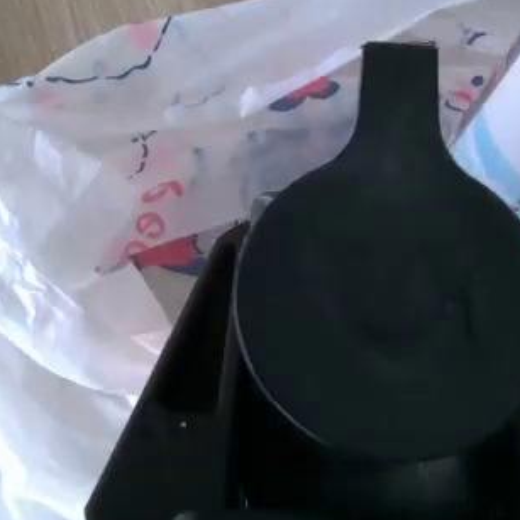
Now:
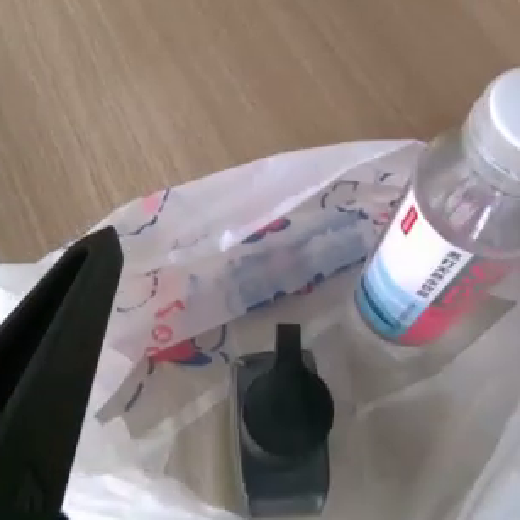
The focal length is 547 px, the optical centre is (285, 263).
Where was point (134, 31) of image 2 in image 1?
out of view
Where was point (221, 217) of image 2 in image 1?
[242, 67]
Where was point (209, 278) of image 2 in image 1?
[220, 156]
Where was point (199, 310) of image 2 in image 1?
[203, 199]
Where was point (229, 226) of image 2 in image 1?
[254, 81]
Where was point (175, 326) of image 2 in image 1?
[169, 217]
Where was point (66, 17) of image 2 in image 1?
out of view
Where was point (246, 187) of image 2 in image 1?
[282, 25]
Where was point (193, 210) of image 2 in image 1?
[204, 52]
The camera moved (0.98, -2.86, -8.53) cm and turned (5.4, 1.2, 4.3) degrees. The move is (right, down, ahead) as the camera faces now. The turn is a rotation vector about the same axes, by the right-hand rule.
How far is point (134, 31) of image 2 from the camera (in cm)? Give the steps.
Match in image 1: out of view, so can't triangulate
Depth ≈ 43.1 cm
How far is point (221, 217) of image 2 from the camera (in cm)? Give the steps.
Match in image 1: (242, 67)
Lens distortion: small
Without the rotation = (242, 67) rotated by (-5.4, -1.2, -4.3) degrees = (220, 127)
Disparity in y = 127 - 217 = -90 px
Pixels from centre = 127 - 263 = -136 px
Depth = (focal length × move down - pixels from centre × move ahead) / disparity = (547 × (-2.86) - (-136) × (-8.53)) / (-90) = (-1564.42 - 1160.08) / (-90) = -2724.5 / (-90) = 30.3 cm
